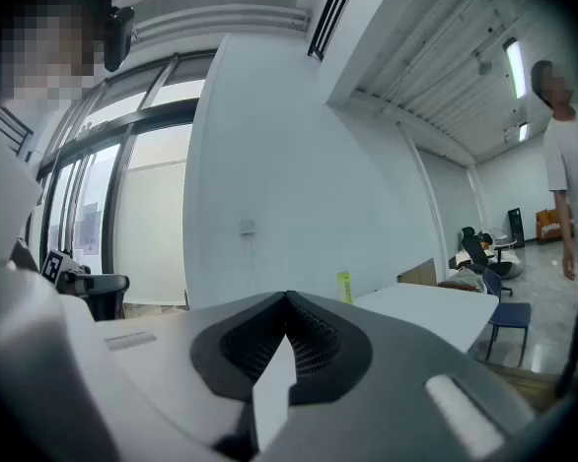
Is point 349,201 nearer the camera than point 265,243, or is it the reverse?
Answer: Point 265,243.
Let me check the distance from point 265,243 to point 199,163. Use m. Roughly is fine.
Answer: 0.69 m.
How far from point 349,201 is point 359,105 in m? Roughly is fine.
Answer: 1.21 m.
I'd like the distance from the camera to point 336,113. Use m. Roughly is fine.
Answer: 1.18 m.
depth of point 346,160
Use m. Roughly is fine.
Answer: 1.10 m.
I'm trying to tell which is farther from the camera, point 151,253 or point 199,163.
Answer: Point 151,253.
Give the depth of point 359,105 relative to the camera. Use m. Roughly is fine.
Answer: 1.23 m.
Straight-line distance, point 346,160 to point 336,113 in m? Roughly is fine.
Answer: 0.57 m.
